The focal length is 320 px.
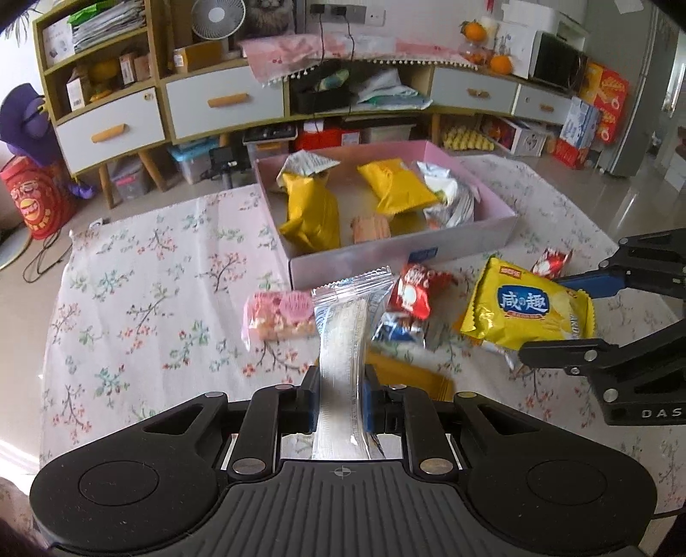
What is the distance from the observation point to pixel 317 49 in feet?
2.54

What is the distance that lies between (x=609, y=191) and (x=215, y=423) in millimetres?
2054

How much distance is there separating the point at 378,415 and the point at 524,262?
1.008 ft

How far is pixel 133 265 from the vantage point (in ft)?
0.99

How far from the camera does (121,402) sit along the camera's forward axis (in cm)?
20.5

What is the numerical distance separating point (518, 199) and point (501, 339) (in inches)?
13.97

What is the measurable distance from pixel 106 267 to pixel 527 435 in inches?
15.92

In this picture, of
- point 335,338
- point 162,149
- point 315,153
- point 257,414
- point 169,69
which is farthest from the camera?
point 162,149

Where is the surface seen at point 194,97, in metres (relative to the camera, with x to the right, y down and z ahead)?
(-0.440, -0.584, 0.739)

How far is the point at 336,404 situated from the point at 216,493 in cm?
8.4

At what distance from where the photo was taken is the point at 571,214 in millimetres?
409

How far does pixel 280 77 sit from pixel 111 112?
0.53 metres

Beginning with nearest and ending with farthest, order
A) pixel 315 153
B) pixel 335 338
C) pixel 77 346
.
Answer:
pixel 335 338 → pixel 77 346 → pixel 315 153

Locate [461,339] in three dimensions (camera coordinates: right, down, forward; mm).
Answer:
(99, 37, 254)

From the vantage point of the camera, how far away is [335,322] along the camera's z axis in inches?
5.97

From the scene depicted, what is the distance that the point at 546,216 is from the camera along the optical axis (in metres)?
0.40

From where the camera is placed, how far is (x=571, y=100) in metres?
1.12

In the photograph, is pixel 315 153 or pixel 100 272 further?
pixel 315 153

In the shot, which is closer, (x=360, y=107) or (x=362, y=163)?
(x=362, y=163)

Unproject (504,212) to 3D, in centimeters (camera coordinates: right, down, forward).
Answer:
(18.1, -9.3, 31.9)

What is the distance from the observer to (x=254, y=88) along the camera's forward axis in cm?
79.2

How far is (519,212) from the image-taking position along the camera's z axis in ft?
1.29

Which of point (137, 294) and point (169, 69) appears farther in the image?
point (169, 69)
